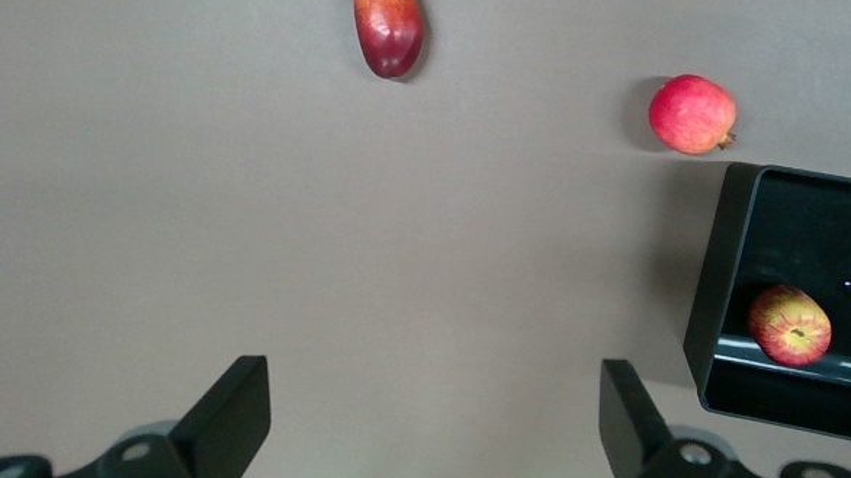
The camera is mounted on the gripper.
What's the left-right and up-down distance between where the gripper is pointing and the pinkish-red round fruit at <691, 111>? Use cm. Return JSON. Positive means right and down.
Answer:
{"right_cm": 21.7, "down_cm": -9.0}
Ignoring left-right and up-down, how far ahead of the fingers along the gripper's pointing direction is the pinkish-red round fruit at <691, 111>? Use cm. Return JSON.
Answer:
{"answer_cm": 36.8}
